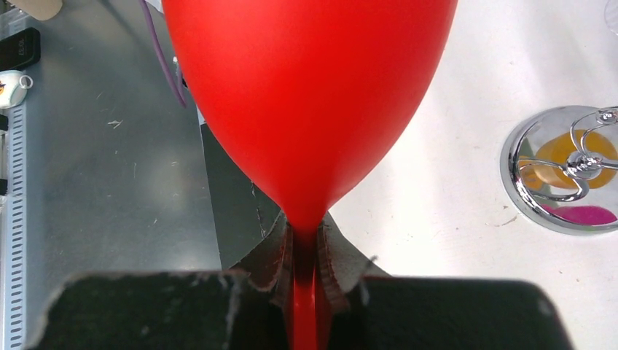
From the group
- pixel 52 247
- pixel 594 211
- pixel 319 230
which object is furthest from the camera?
pixel 52 247

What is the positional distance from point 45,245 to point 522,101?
0.727 m

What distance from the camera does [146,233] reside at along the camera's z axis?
46.4 centimetres

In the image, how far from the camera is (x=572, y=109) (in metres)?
0.356

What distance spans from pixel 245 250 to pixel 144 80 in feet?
1.108

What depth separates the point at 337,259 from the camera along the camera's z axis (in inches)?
3.40

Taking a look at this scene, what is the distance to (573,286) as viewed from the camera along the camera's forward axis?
0.335 m

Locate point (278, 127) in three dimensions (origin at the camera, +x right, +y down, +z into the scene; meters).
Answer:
(-0.007, -0.012, 0.074)

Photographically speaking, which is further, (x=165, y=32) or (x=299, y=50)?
(x=165, y=32)

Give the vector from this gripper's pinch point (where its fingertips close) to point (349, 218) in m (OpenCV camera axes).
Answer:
(0.052, 0.034, 0.253)

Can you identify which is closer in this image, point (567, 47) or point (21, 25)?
point (567, 47)

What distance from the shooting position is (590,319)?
0.326 meters

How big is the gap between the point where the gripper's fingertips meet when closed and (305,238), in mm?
41

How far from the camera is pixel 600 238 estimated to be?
0.339 meters

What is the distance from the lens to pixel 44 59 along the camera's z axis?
0.587 m

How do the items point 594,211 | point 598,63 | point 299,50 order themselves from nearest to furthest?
point 299,50
point 594,211
point 598,63

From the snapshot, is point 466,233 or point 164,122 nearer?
point 466,233

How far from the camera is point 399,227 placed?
386 millimetres

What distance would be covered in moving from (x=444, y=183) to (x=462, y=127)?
2.99 inches

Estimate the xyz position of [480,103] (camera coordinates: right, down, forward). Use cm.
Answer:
(21.7, -9.5, 39.6)

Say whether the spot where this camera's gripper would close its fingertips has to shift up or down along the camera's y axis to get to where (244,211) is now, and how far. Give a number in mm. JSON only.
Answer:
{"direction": "down", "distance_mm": 29}

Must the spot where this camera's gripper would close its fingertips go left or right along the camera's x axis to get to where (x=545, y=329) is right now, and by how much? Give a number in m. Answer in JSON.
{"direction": "right", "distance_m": 0.024}

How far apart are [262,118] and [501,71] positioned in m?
0.432

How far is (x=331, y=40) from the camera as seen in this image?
6.4cm

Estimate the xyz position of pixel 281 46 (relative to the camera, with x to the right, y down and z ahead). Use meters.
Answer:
(-0.006, -0.027, 0.064)

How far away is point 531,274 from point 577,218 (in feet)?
0.251

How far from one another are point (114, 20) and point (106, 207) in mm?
347
